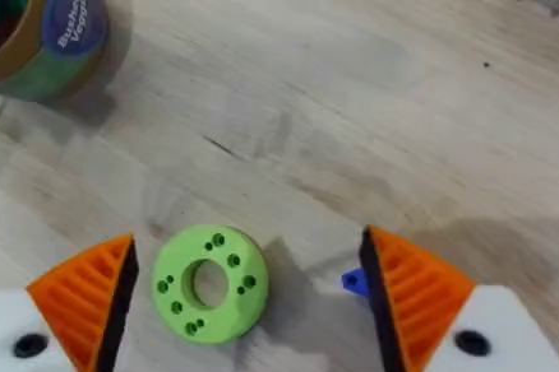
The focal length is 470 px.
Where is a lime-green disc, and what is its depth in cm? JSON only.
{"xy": [209, 242], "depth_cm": 34.6}
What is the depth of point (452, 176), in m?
0.31
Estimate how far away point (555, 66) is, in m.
0.30
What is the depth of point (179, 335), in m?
0.37
